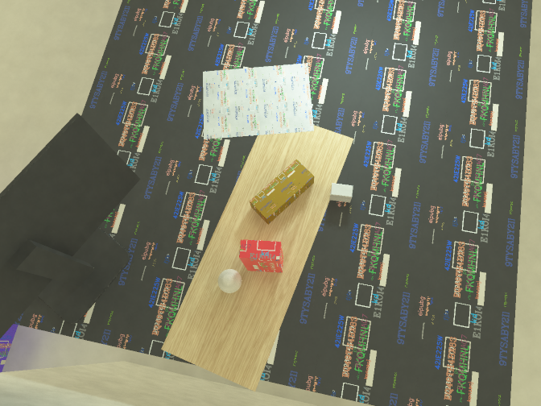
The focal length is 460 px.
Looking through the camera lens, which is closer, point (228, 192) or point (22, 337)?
point (228, 192)

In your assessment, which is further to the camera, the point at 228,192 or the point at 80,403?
the point at 228,192

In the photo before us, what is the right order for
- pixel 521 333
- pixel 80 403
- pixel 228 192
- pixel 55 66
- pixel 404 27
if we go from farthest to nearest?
pixel 55 66 > pixel 521 333 > pixel 404 27 > pixel 228 192 > pixel 80 403

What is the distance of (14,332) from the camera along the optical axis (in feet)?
6.642

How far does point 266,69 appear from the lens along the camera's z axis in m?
1.296

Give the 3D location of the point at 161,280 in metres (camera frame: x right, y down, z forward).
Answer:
(-0.269, 0.192, 1.138)

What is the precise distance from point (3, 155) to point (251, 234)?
5.735 ft

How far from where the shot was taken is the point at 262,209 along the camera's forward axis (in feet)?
3.679

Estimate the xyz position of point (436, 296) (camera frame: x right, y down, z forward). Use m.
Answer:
(0.393, 0.220, 1.091)

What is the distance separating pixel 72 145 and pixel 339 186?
0.610 m

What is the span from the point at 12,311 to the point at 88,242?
0.769ft

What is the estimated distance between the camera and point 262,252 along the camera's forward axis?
960 mm

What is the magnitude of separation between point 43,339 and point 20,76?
4.488 ft

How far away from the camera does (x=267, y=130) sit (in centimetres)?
124.0

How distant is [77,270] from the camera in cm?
107.7

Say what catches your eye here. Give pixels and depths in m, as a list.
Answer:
- box (262,255): 0.958 m
- block (340,192): 1.131 m
- ball (229,280): 1.071 m

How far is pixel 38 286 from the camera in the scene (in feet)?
3.374

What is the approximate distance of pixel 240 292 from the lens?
1117mm
